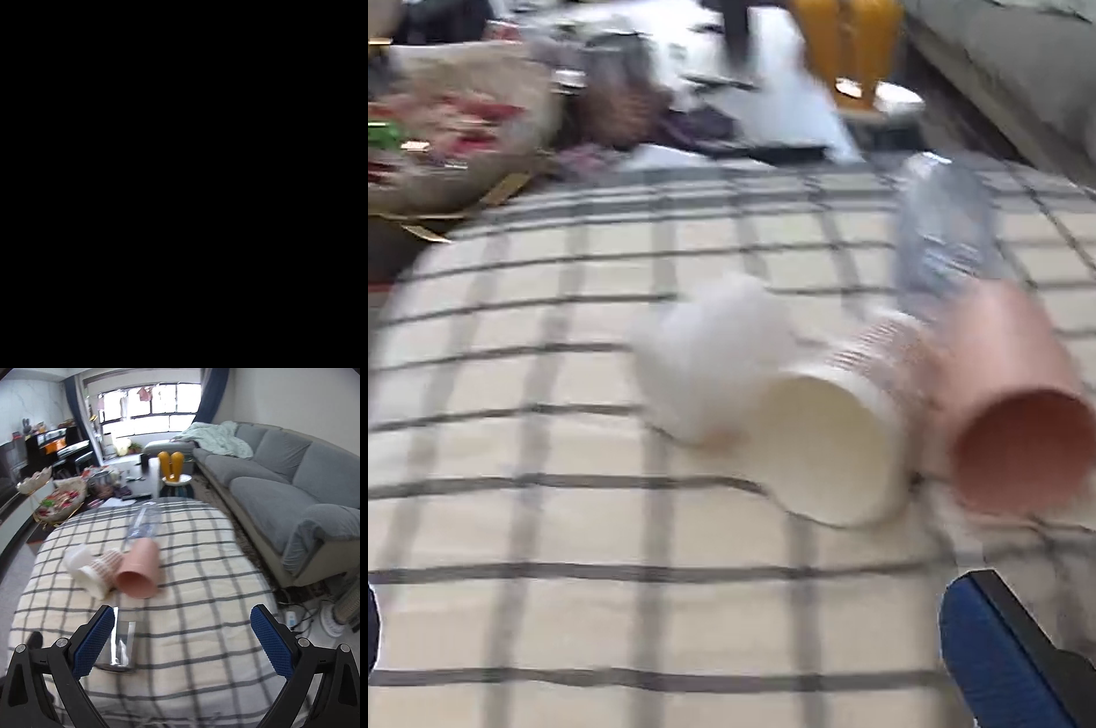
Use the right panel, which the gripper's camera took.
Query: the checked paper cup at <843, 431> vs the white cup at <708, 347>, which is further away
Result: The white cup
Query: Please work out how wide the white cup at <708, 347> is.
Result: About 8.2 cm
